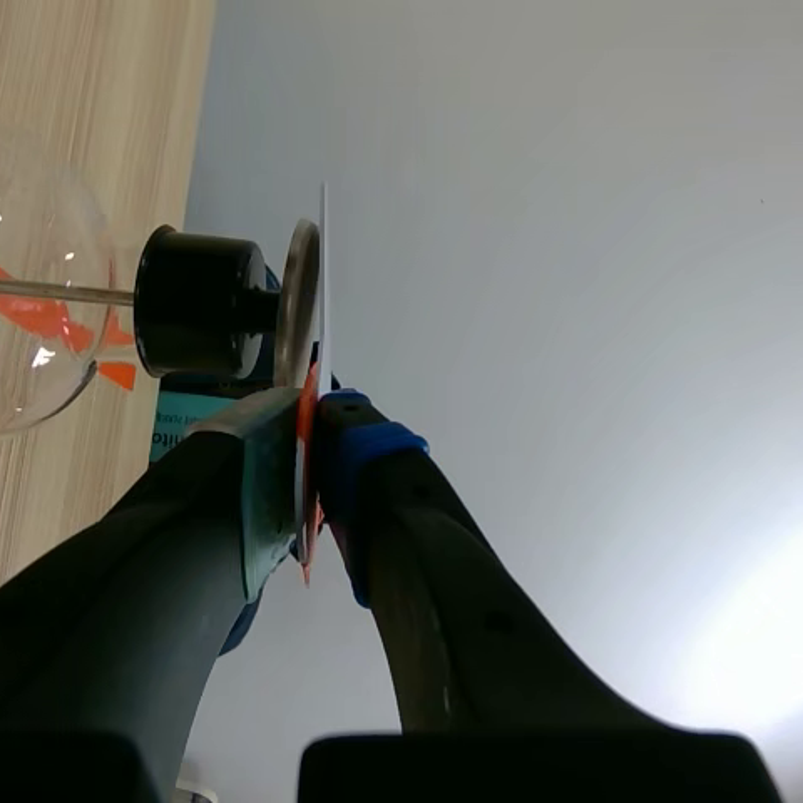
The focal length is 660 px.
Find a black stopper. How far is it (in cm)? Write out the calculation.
Location: (204, 308)
Opposite edges: (204, 373), (207, 236)
Apparent size = √((207 − 204)² + (373 − 236)²) = 137 px
Real size ≈ 3.5 cm
Distance = focal length × real size ÷ apparent size = 660 × 3.5 ÷ 137 = 16.9 cm
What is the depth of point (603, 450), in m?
1.151
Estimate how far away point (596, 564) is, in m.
1.305
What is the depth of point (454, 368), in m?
1.072
